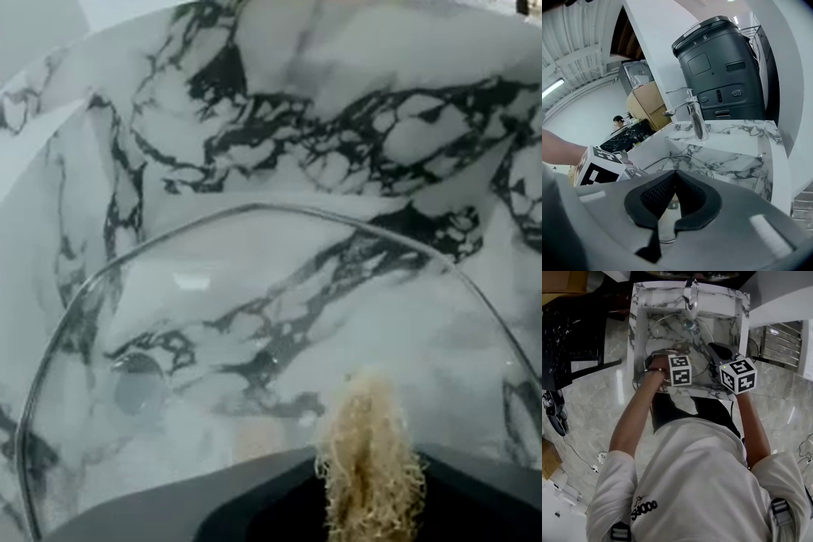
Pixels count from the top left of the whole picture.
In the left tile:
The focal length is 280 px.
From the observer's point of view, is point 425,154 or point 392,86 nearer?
point 392,86

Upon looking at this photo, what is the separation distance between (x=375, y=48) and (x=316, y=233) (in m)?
0.142

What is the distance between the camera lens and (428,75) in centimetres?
14.3

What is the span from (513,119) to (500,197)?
6.1cm

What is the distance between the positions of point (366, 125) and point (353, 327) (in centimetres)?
14.9

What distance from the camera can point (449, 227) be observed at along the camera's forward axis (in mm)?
209

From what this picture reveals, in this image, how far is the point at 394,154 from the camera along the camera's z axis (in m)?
0.202

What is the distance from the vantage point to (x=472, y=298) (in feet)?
0.561

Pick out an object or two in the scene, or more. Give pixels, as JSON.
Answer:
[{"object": "clear round glass pot lid", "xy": [249, 340]}]

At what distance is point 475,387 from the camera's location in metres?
0.139

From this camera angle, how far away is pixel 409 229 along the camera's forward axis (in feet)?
0.713

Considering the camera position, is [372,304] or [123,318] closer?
[372,304]

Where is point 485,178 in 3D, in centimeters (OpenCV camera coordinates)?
(17.1, -8.5, 18.5)

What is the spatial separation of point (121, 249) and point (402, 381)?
0.255m

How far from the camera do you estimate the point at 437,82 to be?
0.472 ft

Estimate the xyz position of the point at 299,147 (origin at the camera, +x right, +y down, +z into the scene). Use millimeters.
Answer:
(19, -100, 224)

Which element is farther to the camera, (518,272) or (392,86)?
(392,86)

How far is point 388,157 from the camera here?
20.6cm
